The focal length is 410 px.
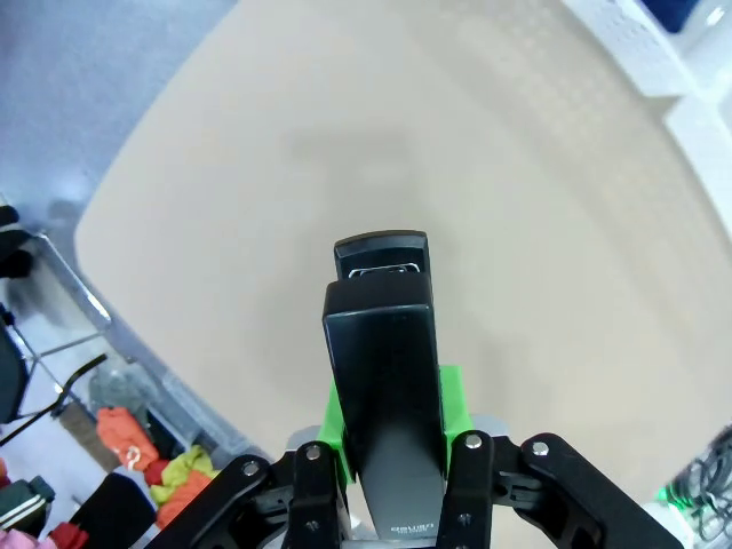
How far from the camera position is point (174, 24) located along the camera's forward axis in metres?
1.090

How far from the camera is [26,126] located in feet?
3.917

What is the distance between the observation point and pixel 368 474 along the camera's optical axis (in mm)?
118

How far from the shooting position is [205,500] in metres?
0.089

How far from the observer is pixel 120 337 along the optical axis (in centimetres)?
133.1

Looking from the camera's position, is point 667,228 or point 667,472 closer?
point 667,228

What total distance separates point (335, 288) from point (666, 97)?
30.5 cm

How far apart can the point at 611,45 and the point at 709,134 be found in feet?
0.371

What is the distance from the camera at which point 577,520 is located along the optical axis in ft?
0.252

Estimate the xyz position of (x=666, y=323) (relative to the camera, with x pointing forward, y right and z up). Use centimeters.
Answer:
(28.3, 24.9, -3.5)

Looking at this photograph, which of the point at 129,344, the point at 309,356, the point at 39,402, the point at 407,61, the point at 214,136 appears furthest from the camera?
the point at 39,402

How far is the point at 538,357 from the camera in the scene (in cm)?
29.7

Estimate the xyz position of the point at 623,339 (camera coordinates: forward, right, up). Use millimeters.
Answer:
(288, 206, -47)

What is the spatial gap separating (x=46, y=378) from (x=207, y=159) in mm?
1836

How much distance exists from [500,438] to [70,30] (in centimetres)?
186.6

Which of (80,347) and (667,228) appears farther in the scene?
(80,347)

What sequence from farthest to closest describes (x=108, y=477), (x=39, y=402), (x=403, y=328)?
(x=39, y=402)
(x=108, y=477)
(x=403, y=328)

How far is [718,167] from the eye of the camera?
0.777 ft

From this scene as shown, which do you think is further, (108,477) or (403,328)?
(108,477)

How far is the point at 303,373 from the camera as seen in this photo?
1.030 feet

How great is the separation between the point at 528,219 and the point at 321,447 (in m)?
0.225

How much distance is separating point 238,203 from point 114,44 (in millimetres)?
1402

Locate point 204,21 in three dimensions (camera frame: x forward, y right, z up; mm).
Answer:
(1087, -531, 843)
